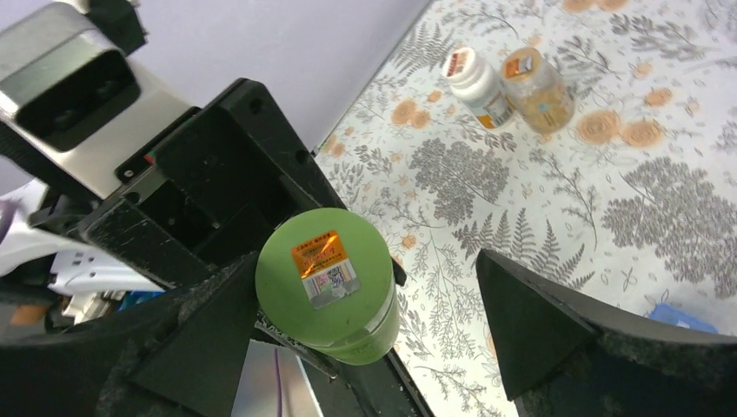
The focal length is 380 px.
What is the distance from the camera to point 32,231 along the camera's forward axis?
29.1 cm

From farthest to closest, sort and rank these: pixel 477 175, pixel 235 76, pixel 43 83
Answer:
pixel 235 76, pixel 477 175, pixel 43 83

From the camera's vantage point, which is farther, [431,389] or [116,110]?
[431,389]

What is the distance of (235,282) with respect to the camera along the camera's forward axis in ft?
0.388

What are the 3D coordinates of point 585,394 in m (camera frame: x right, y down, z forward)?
(0.043, 0.036, 0.074)

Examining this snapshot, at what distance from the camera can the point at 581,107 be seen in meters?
0.405

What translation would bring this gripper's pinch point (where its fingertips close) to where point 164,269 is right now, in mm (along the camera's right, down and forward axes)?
(-88, 6, 11)

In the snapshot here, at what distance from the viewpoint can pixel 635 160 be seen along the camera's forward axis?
0.353 meters

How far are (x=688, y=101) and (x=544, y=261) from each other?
0.195 meters

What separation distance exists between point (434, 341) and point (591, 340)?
0.376m

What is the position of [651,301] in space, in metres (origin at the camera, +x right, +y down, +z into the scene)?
(0.233, 0.075, 0.311)

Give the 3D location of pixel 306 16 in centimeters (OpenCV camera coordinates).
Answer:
(-11.2, -33.4, 63.8)

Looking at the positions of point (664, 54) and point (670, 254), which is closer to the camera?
point (670, 254)

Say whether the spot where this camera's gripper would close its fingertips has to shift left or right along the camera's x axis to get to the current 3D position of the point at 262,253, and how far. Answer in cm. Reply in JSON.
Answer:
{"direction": "left", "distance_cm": 3.9}

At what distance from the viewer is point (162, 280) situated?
0.160 meters

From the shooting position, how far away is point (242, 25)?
0.601m

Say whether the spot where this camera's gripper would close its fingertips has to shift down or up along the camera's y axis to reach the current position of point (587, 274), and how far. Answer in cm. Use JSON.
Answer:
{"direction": "down", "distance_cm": 4.0}

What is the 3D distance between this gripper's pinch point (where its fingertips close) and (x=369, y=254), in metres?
0.017

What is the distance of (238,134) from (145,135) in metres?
0.040

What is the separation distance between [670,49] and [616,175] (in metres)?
0.138

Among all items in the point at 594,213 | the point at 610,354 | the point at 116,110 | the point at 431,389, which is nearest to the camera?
the point at 610,354

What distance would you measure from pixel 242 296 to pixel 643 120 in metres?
0.404

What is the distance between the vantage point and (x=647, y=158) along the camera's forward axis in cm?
34.7

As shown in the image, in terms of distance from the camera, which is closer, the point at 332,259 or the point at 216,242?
the point at 332,259

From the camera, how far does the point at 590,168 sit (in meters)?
0.377

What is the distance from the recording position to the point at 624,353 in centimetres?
6.2

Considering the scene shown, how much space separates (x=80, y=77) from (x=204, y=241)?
0.304 feet
